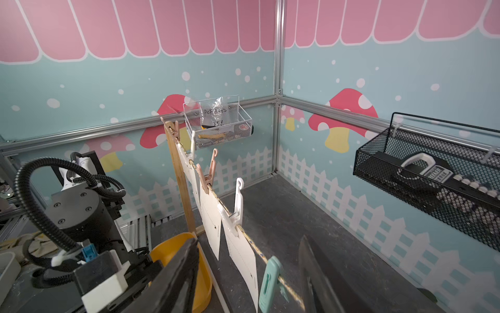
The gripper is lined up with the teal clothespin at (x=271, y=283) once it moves 2.3 cm right and 9.1 cm down.
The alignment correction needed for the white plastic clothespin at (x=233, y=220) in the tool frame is 1.8 cm left and 8.8 cm down.
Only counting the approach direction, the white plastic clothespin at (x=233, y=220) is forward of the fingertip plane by 10.4 cm.
